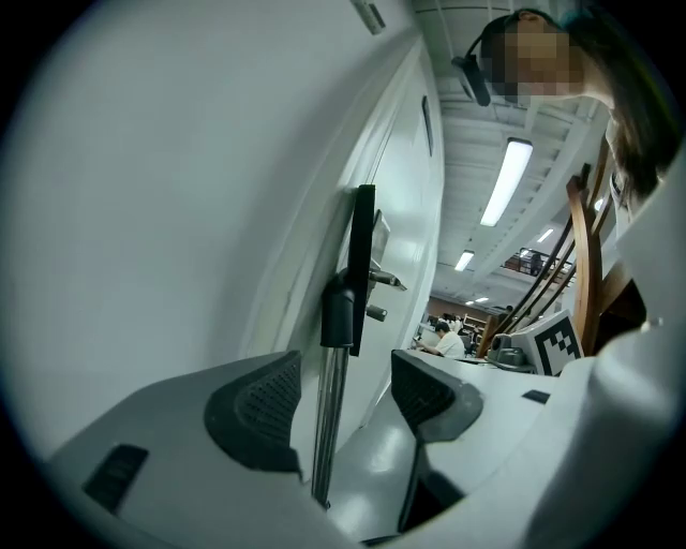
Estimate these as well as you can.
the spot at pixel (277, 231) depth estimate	147 mm.
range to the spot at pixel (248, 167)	108 mm.
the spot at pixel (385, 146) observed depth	273 mm.
